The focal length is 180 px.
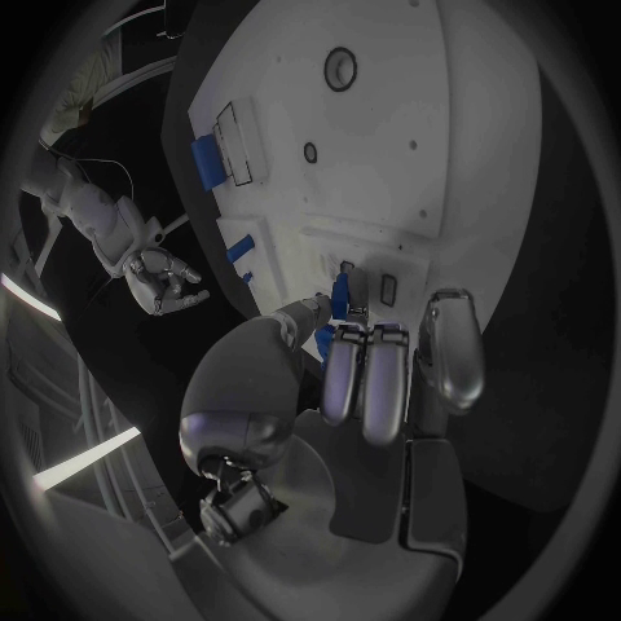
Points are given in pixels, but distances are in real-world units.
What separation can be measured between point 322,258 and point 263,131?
111mm

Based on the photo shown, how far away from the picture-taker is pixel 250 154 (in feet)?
0.432

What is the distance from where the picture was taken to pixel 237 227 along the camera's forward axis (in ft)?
0.735

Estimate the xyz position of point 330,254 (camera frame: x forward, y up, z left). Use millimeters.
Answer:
(146, 39, -14)

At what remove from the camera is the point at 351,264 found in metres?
0.135

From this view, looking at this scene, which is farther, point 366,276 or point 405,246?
point 366,276

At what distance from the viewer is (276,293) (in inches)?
9.98

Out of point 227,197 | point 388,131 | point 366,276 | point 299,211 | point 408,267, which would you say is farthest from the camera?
point 227,197

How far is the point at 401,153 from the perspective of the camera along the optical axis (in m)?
0.070

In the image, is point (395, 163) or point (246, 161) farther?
point (246, 161)

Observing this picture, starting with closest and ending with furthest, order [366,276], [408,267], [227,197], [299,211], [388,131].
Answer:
[388,131]
[408,267]
[366,276]
[299,211]
[227,197]

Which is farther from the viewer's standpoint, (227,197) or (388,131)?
(227,197)

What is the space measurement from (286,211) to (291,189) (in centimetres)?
2.3

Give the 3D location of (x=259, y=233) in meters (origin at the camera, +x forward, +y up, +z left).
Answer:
(0.197, 0.075, 0.066)

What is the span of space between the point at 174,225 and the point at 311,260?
1.095 m

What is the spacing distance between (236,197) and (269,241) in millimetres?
77

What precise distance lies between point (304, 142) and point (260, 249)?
131 mm

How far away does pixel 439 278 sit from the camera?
0.322 ft

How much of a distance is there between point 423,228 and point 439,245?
0.61 inches

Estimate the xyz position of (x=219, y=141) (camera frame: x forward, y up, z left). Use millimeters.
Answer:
(153, 161, 112)

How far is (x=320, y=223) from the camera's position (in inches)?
5.68

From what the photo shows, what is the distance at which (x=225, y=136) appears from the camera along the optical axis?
0.440 feet

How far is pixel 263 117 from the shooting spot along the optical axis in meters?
0.114
